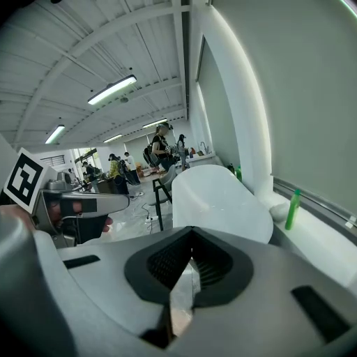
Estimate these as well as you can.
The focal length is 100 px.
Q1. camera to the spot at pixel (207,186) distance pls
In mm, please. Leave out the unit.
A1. 1336

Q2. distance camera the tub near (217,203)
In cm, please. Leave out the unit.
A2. 122.2

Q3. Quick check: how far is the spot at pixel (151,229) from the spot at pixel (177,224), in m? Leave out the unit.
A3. 1.032

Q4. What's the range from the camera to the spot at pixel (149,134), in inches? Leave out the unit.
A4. 178.9

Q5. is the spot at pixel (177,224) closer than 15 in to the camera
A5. no

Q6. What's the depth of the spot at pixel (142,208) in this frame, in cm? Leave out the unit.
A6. 221.3

